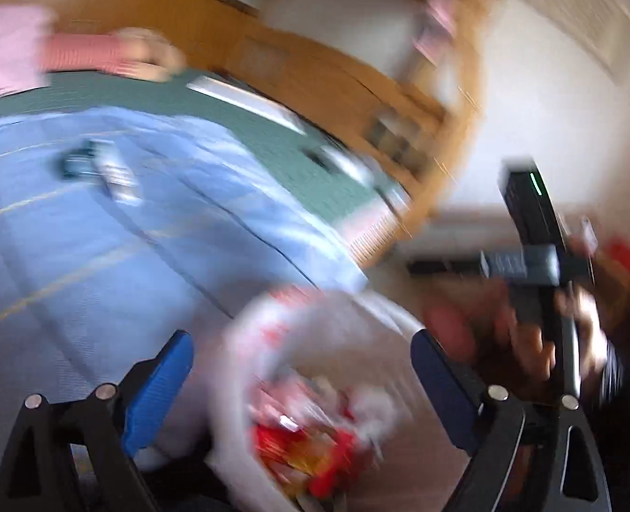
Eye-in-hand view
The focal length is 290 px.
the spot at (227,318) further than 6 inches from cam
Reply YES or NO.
YES
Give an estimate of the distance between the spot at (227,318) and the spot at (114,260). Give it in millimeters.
approx. 147 millimeters
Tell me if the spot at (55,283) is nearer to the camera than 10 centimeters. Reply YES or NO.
NO
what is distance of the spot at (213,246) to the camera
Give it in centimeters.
approx. 37.6 centimeters
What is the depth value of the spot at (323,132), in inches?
approx. 57.2 inches
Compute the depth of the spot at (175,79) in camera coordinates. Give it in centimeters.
approx. 99.9 centimeters
